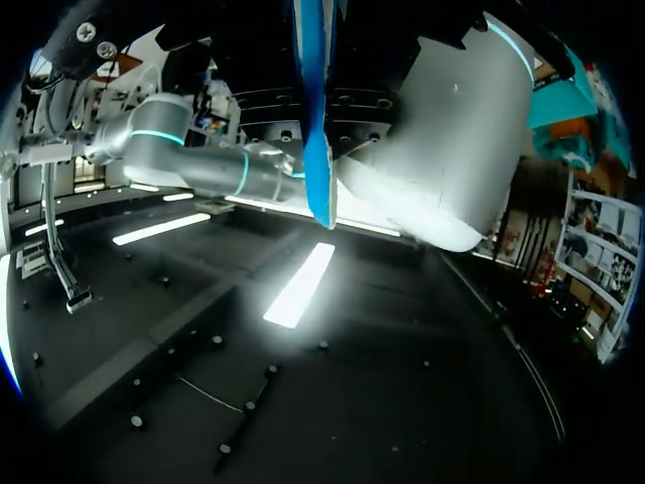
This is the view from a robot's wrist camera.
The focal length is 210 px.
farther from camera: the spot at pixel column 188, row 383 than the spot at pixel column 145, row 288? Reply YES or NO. NO
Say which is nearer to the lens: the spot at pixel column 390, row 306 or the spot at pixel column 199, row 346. The spot at pixel column 199, row 346 is nearer the lens.
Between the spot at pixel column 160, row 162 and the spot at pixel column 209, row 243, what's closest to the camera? Closer: the spot at pixel column 160, row 162
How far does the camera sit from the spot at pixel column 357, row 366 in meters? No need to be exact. It's 2.0 meters away.
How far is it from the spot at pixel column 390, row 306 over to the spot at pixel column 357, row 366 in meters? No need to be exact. roughly 1.4 meters
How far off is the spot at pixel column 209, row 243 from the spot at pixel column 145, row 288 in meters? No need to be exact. Roughly 1.6 meters.
